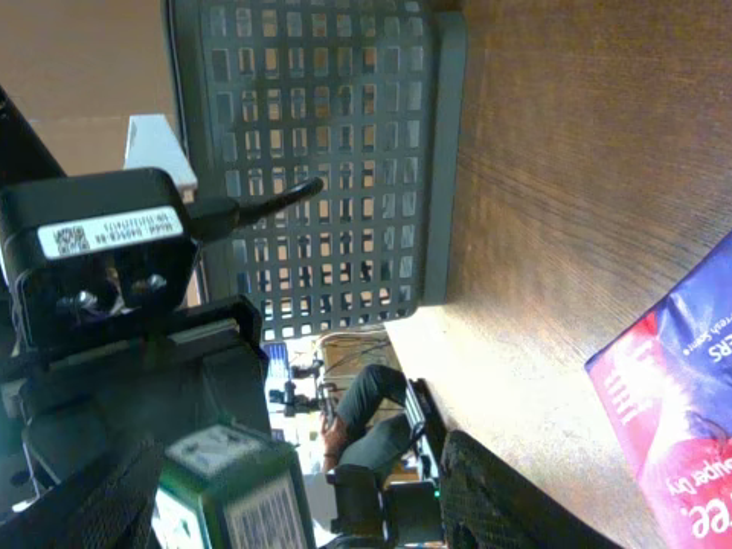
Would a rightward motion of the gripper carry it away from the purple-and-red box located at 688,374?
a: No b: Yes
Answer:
a
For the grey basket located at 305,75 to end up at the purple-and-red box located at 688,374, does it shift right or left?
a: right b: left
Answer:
a
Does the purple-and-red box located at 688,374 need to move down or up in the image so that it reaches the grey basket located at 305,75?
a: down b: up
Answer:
b
